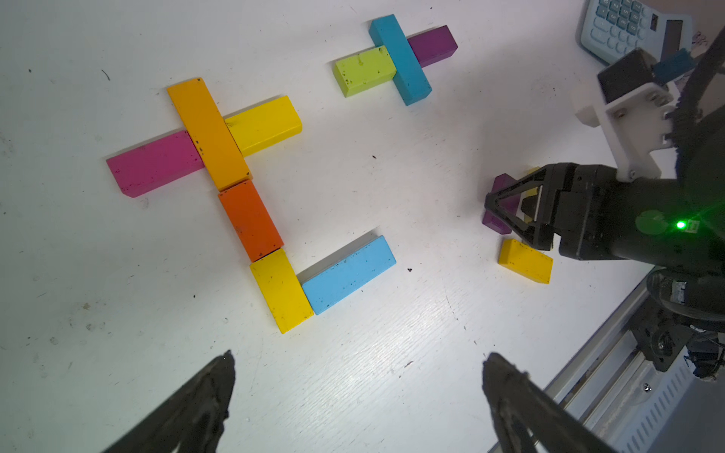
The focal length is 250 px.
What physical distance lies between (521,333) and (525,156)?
0.652 ft

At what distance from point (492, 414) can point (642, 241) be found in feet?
0.597

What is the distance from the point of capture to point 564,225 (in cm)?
20.6

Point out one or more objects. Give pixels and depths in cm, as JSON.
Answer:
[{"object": "yellow arm block", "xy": [264, 126], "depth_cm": 22.7}, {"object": "light blue block", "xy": [347, 275], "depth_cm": 22.8}, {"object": "orange block", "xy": [251, 219], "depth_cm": 21.4}, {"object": "yellow foot block", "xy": [283, 289], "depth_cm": 21.2}, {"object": "white table", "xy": [392, 176], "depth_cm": 26.8}, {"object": "amber block", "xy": [207, 133], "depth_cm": 21.4}]

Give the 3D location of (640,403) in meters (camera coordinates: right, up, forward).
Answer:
(0.344, -0.206, 0.310)

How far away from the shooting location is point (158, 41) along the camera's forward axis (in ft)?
0.746

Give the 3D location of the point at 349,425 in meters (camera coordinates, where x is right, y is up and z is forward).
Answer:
(-0.008, -0.168, 0.225)

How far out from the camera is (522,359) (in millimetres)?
279

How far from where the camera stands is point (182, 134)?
0.685ft

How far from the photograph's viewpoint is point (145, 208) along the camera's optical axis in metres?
0.208

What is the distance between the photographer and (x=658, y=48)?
373mm

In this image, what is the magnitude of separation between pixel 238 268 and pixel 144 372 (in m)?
0.095

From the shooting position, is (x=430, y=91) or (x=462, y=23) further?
(x=462, y=23)

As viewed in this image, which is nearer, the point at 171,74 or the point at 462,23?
the point at 171,74

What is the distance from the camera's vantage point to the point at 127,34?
222 mm

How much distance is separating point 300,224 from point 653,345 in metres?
0.449

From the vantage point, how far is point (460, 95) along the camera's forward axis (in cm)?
30.5

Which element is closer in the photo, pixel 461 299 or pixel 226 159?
pixel 226 159
